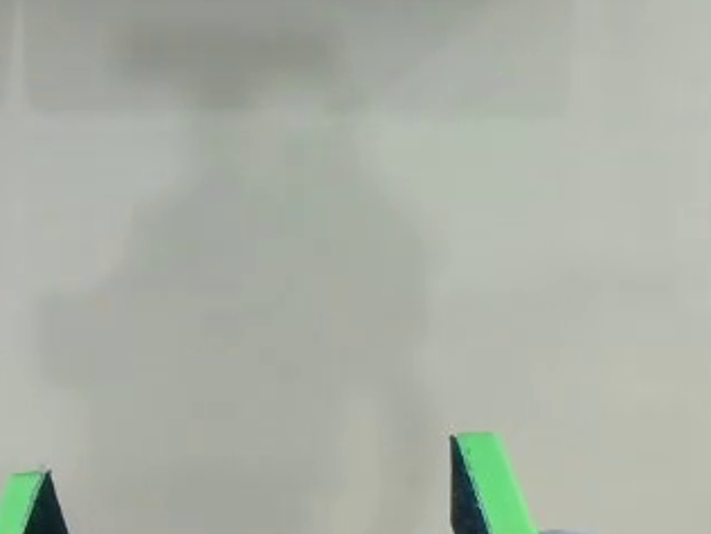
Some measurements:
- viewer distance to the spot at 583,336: 35 cm
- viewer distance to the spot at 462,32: 32 cm
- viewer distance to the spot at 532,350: 34 cm
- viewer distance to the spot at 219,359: 33 cm
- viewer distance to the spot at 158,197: 31 cm
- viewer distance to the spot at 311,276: 32 cm
